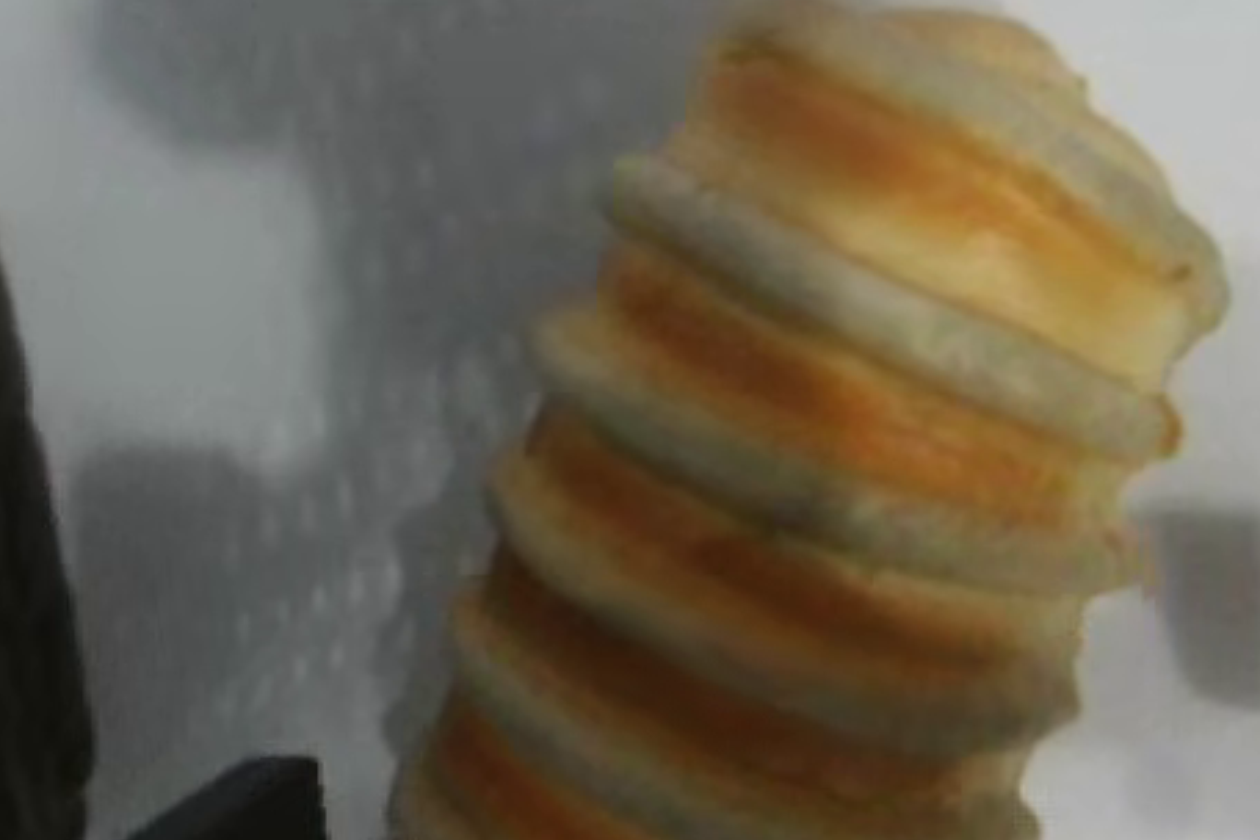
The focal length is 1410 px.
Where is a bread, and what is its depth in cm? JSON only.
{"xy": [714, 830], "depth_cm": 11.7}
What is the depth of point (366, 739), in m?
0.173
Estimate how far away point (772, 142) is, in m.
0.119
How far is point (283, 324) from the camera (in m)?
0.169
